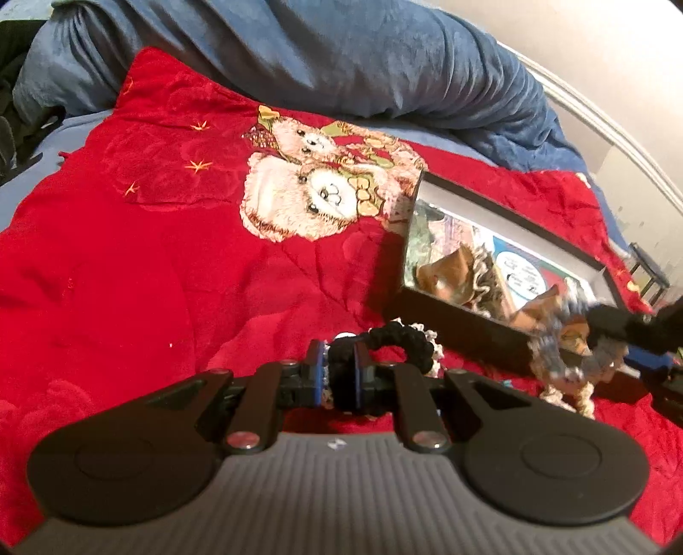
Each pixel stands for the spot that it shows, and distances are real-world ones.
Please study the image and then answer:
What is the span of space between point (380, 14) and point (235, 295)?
1.725 feet

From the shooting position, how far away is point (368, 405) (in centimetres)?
10.1

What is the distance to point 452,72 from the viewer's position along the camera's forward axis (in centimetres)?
51.1

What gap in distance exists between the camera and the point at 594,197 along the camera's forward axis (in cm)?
55.2

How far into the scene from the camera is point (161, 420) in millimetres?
61

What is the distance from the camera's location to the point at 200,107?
39.0 centimetres

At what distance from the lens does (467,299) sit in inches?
8.82

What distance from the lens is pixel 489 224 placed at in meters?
0.37

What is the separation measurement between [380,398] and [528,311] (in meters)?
0.20

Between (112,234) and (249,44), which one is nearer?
(112,234)

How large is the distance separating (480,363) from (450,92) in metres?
0.57

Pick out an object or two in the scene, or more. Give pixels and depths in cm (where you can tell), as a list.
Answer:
- black crocheted scrunchie [397, 340]: 16.6 cm
- bunched blue duvet [342, 56]: 44.8 cm
- black box [465, 329]: 21.1 cm
- dark stool [649, 265]

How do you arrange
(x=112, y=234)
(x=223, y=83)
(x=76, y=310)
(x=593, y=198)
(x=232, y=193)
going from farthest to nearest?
(x=593, y=198) → (x=223, y=83) → (x=232, y=193) → (x=112, y=234) → (x=76, y=310)

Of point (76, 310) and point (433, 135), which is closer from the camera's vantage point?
point (76, 310)

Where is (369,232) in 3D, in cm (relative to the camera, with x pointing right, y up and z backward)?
(3.1, 3.8, -31.2)

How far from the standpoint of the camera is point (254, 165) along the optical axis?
1.079ft

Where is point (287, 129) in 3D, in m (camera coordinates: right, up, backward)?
(-0.073, 0.207, -0.427)

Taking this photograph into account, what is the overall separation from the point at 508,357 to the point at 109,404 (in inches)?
10.48
